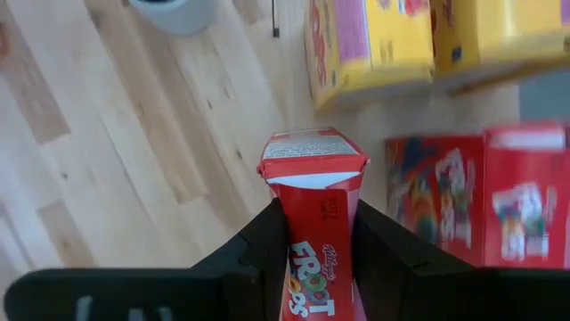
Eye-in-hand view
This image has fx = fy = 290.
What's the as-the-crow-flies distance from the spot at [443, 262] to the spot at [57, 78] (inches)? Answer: about 18.7 in
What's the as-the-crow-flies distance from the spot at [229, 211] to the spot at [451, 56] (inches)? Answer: about 12.5 in
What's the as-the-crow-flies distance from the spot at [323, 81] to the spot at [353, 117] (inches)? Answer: about 2.9 in
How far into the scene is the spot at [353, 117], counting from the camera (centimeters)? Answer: about 23.1 cm
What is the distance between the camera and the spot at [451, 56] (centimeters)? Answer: about 13.6 cm
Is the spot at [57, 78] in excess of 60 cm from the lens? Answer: no
